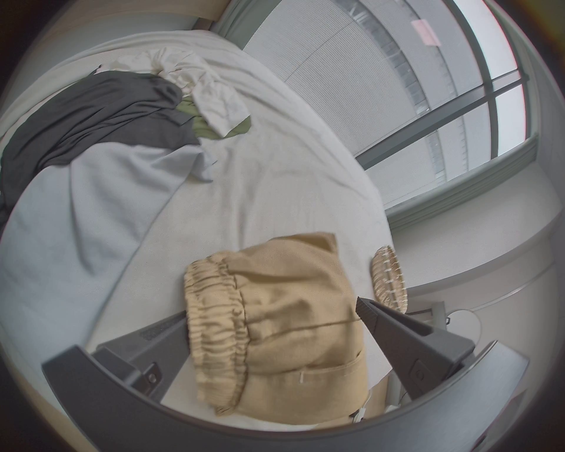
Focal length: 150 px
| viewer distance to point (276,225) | 27.5 centimeters |
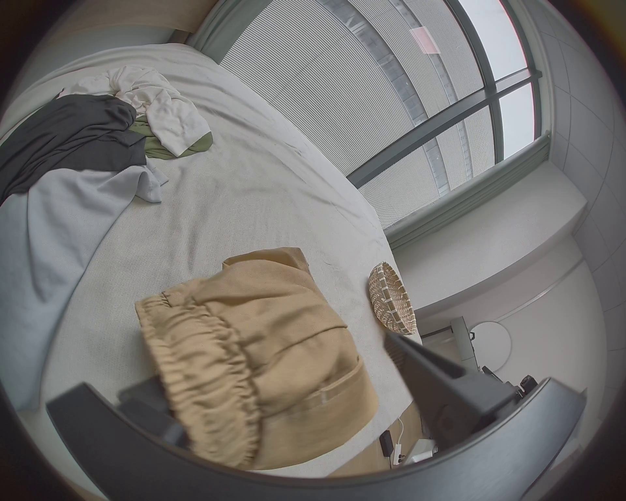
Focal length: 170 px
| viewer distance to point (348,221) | 72.3 centimeters |
